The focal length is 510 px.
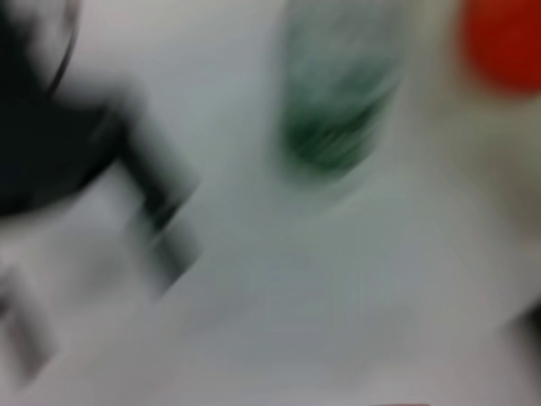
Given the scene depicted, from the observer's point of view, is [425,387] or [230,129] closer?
[425,387]

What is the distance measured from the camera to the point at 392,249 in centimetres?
29.9

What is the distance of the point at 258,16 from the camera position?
38.4cm

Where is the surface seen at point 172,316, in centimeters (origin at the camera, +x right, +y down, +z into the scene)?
(-5.7, 6.2, 28.4)

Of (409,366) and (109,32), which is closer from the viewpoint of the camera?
(409,366)

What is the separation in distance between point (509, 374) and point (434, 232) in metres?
0.08

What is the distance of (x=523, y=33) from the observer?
0.986ft

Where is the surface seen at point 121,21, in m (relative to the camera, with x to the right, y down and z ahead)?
(-0.116, -0.136, 0.386)

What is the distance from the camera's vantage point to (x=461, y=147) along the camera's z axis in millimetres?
328

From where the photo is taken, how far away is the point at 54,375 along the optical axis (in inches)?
10.67

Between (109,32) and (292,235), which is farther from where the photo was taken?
(109,32)

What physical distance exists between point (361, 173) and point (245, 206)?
75mm

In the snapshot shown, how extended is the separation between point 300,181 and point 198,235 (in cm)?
7.1

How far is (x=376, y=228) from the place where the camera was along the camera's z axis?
1.000ft

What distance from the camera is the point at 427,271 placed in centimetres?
29.2

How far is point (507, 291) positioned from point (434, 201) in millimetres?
64

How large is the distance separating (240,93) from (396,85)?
0.351ft

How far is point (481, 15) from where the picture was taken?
12.33 inches

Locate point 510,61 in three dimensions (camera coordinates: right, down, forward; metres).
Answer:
(0.140, -0.085, 0.309)

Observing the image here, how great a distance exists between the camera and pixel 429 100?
344 mm

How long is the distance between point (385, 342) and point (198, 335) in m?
0.10
